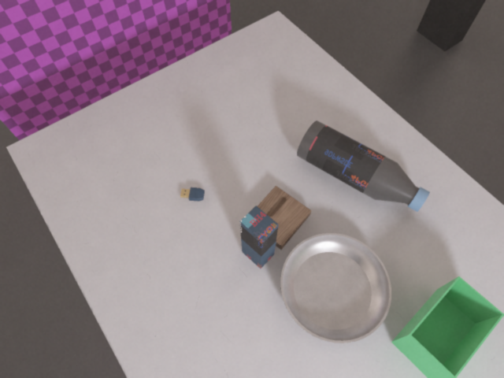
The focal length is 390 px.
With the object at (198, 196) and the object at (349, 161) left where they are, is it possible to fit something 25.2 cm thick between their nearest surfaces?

No.

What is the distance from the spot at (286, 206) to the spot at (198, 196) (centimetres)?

11.9

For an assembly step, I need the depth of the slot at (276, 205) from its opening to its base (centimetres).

0.5

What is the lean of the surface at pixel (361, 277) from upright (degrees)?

90

